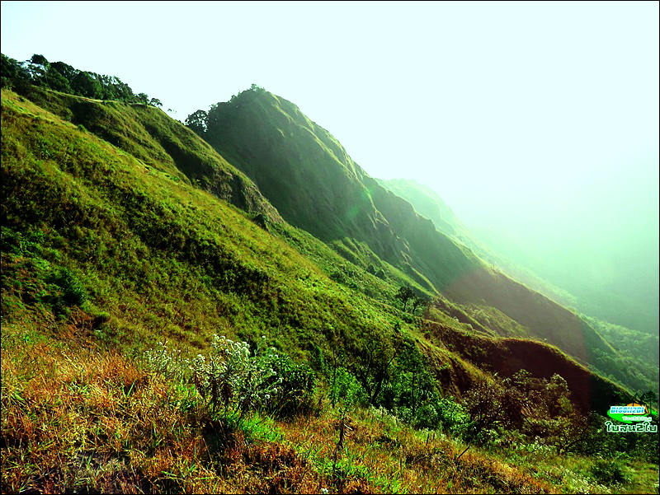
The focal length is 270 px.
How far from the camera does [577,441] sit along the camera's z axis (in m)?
14.0

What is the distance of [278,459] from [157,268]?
52.1 feet

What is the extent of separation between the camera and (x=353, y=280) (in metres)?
53.2

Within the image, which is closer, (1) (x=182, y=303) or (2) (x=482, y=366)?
(1) (x=182, y=303)

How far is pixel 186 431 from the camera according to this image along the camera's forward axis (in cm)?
335

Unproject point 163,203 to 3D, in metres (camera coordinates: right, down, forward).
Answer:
(-13.05, -3.50, 21.45)

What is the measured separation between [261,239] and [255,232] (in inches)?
97.5

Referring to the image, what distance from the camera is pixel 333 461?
12.2 ft

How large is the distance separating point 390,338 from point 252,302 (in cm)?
1420

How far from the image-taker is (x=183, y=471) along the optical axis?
2.92 metres

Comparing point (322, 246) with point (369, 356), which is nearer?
point (369, 356)

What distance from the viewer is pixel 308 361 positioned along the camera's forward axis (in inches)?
667

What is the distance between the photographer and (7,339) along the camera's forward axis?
6750 millimetres

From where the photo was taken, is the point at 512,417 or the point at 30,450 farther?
the point at 512,417

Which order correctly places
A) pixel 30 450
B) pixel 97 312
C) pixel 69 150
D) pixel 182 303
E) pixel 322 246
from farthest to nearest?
pixel 322 246 → pixel 69 150 → pixel 182 303 → pixel 97 312 → pixel 30 450

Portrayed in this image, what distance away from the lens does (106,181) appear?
62.4 feet

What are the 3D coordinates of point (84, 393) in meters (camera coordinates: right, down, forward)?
(-3.10, 1.85, 3.46)

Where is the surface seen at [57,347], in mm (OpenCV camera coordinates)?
(-6903, 2527, 6918)

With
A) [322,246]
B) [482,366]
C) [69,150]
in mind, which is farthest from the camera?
[322,246]

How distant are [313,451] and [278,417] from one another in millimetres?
1488

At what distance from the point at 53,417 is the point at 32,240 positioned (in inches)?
549

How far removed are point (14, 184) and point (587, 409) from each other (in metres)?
56.6

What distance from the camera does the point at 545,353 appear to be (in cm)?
3919
